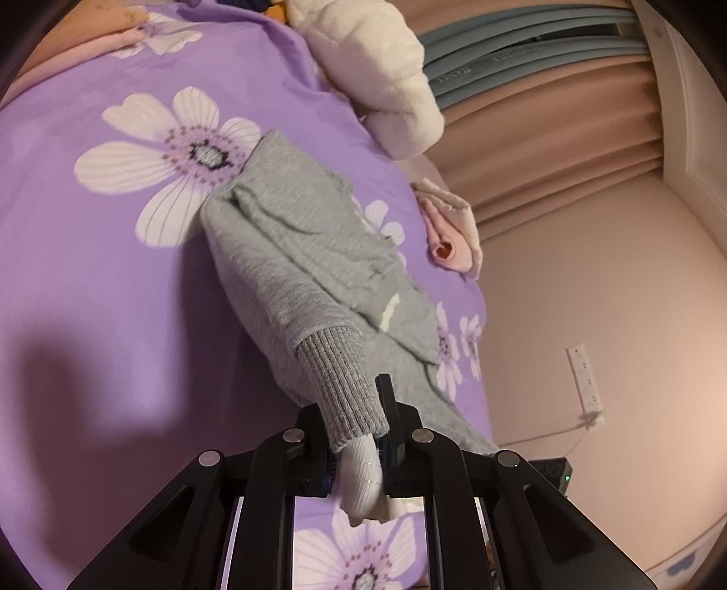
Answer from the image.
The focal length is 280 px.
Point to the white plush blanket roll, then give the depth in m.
column 382, row 77, 0.372 m
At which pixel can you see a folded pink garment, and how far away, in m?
column 450, row 232, 0.680 m
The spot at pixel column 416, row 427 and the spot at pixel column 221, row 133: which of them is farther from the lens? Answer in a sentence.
My answer is the spot at pixel column 221, row 133.
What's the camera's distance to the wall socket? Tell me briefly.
Depth: 0.951 m.
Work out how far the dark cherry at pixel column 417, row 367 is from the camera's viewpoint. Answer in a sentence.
I can't find the dark cherry in this picture.
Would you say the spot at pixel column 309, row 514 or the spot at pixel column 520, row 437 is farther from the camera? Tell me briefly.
Probably the spot at pixel column 520, row 437.
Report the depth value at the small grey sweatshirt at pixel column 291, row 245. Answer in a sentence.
It's about 0.271 m away.
